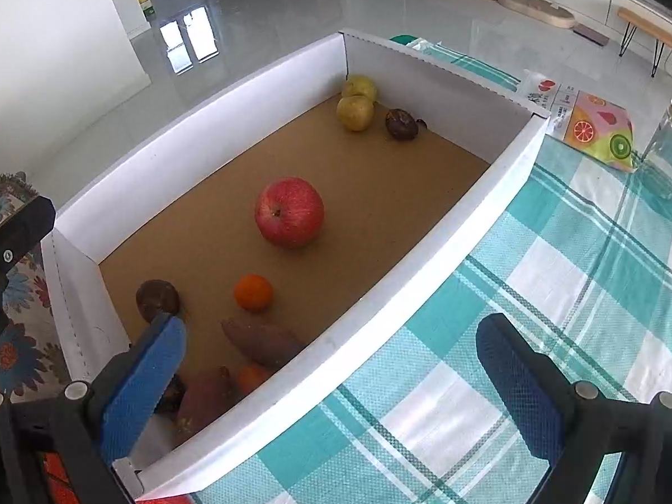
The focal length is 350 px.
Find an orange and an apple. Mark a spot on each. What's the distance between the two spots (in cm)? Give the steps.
Orange: at (253, 292), depth: about 30.4 cm
Apple: at (289, 211), depth: about 31.6 cm
Gap across the image: about 8.1 cm
Depth gap = 31.6 - 30.4 = 1.2 cm
Total distance = sqrt(gap across the image^2 + depth gap^2) = sqrt(8.1^2 + 1.2^2) = 8.2 cm
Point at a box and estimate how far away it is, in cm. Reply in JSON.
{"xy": [234, 413], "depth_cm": 17.4}
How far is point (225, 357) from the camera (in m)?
0.29
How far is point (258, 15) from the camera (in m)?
2.23
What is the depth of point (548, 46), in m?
1.56
